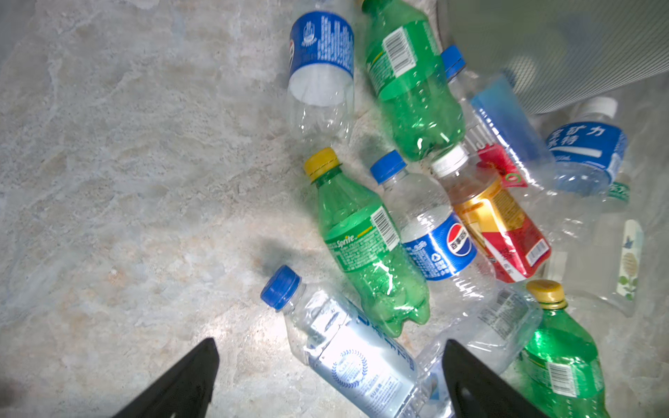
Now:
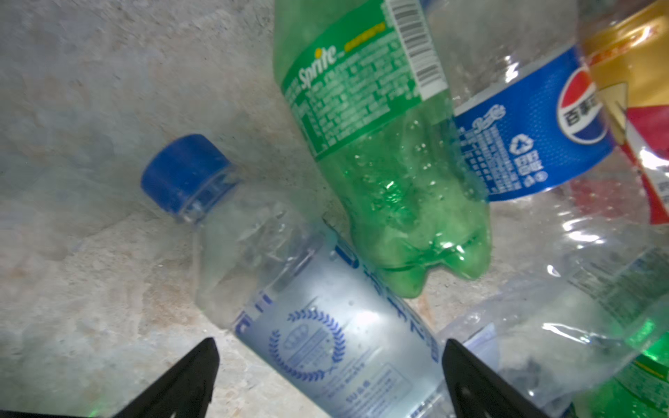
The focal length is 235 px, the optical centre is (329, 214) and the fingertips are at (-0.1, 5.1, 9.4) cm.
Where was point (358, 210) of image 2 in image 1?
[365, 295]
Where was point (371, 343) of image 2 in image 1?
[380, 363]
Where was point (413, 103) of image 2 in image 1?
[386, 253]
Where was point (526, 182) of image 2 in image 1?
[441, 273]
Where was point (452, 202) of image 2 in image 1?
[409, 287]
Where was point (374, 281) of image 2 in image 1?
[377, 330]
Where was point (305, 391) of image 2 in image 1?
[348, 395]
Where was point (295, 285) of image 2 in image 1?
[342, 337]
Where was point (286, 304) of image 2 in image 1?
[338, 347]
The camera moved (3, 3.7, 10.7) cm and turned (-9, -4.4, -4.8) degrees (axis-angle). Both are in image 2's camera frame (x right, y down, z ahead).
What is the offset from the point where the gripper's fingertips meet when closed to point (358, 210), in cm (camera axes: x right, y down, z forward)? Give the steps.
Same point in image 1: (365, 295)
Lens distortion: small, but non-square pixels can throw off triangulation
Depth by eye ~ 9.7 cm
Right of the camera = (x - centre x) * depth / focal length = (358 - 329) * 9.7 / 235 = 1.2 cm
Down from the camera = (y - centre y) * depth / focal length = (210 - 214) * 9.7 / 235 = -0.2 cm
From the fingertips = (right, down, depth) - fingertips = (1.2, -0.2, 9.7) - (-0.1, 5.1, 9.4) = (1.3, -5.3, 0.3) cm
Is that point where the fingertips would close? no
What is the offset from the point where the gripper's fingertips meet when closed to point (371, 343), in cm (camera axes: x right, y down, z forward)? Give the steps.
Same point in image 1: (380, 363)
Lens distortion: small, but non-square pixels can throw off triangulation
Depth by eye ~ 9.1 cm
Right of the camera ~ 1.6 cm
Down from the camera ~ 4.7 cm
From the fingertips = (right, down, depth) - fingertips = (1.6, 4.7, 9.1) - (-0.1, 5.1, 9.4) = (1.7, -0.4, -0.3) cm
Is that point where the fingertips would close? yes
